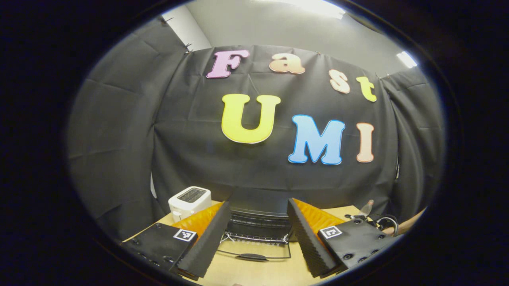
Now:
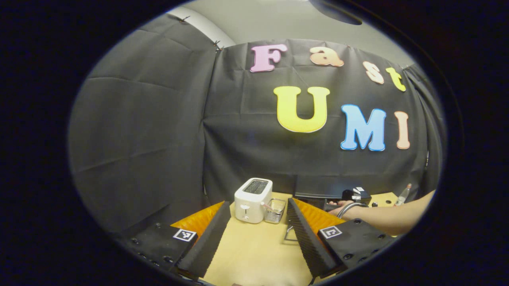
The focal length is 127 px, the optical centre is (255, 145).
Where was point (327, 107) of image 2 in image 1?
[276, 117]
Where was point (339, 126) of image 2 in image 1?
[289, 138]
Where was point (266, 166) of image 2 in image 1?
[208, 175]
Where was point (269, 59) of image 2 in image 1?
[227, 65]
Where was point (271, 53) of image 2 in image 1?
[232, 58]
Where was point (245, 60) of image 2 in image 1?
[205, 65]
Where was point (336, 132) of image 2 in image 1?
[284, 144]
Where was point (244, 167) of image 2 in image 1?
[188, 175]
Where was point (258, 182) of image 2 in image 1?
[196, 190]
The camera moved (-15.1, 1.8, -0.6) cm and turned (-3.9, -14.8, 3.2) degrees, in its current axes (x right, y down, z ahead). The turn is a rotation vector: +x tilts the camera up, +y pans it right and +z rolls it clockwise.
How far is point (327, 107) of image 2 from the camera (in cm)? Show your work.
Same point in image 1: (276, 117)
Lens distortion: too large to triangulate
Estimated depth ≈ 64.9 cm
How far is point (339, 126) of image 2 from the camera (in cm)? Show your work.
Same point in image 1: (289, 138)
Lens distortion: too large to triangulate
Estimated depth ≈ 63.4 cm
